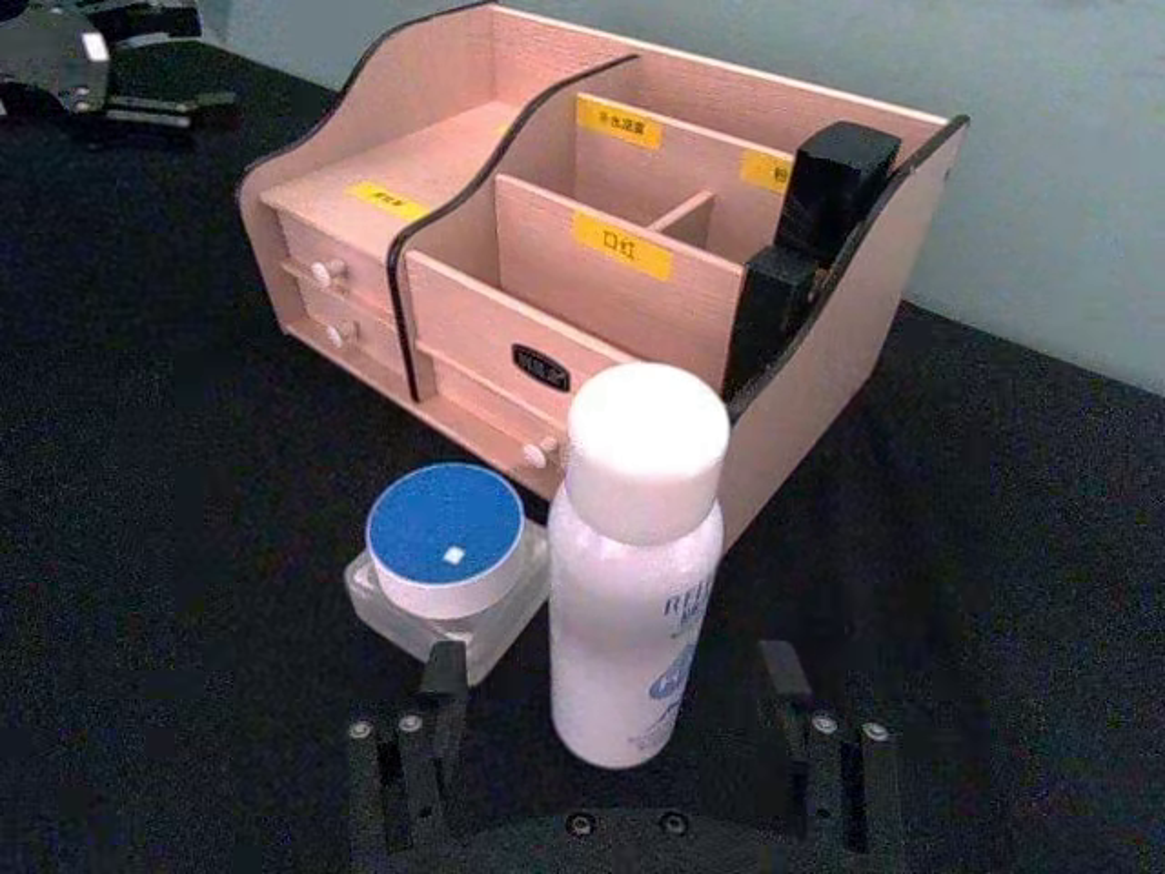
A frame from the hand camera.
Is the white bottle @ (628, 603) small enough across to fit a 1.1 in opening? no
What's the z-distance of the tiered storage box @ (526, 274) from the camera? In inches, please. 13.7 in
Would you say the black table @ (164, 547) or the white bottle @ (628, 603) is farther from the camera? the black table
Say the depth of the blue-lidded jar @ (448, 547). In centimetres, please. 23.7 cm
